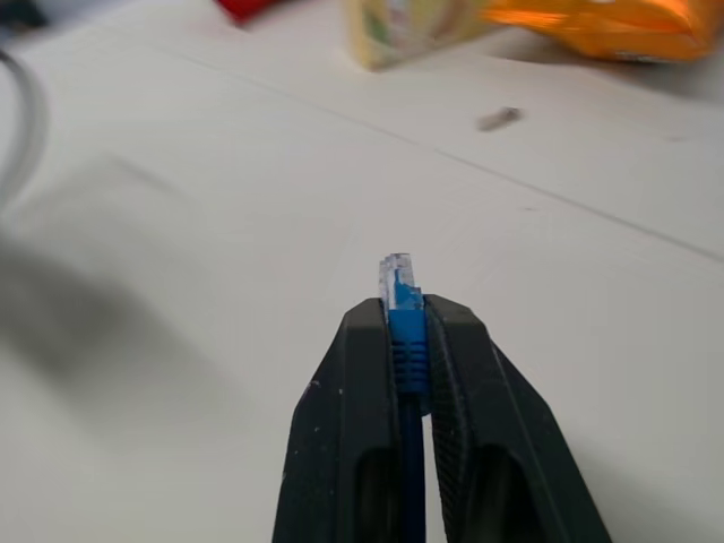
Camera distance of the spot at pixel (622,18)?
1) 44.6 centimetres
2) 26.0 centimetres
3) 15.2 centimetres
2)

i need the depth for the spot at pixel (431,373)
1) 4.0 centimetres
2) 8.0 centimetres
2)

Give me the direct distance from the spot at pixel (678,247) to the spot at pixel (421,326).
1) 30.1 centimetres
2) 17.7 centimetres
2)

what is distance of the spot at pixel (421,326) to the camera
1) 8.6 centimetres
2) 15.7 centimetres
1)

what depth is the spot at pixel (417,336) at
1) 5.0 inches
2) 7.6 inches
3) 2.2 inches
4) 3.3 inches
4)

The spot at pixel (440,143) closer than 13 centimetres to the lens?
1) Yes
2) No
2)

